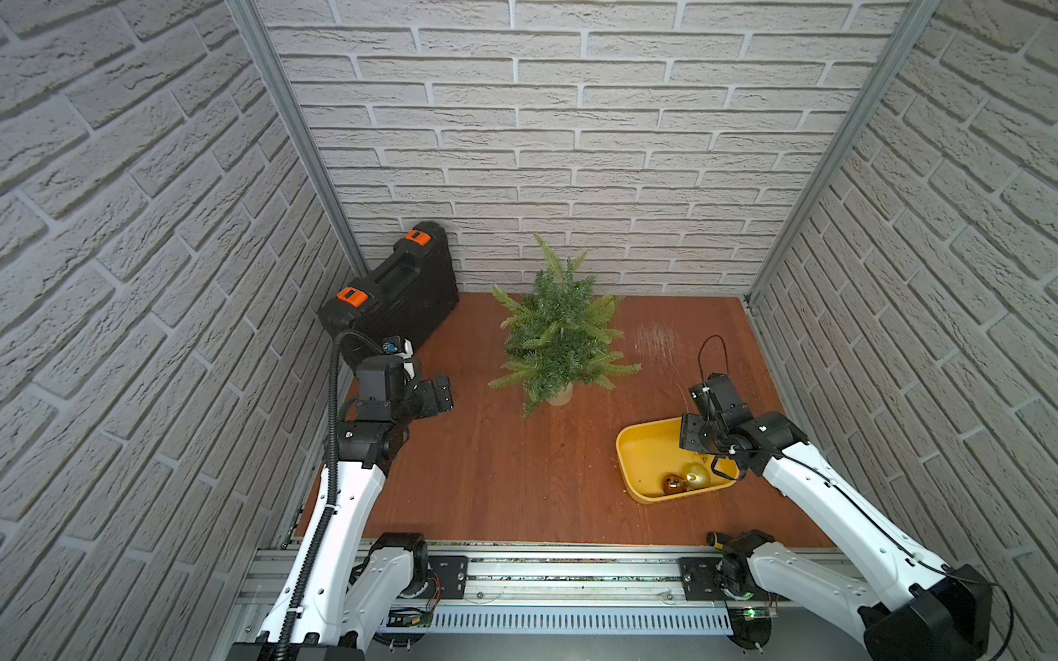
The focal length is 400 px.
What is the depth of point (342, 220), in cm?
103.5
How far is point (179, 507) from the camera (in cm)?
60.7
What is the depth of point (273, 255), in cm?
80.9
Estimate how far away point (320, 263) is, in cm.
98.8
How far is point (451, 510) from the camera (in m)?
0.835
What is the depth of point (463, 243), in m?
1.131
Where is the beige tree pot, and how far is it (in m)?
(566, 395), 0.970 m
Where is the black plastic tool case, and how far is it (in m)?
(406, 293), 0.935 m
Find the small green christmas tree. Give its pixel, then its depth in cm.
(554, 340), 82.8 cm
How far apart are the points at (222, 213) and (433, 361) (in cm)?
55.0
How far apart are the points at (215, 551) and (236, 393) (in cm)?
26.6
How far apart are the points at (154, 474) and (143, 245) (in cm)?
32.0
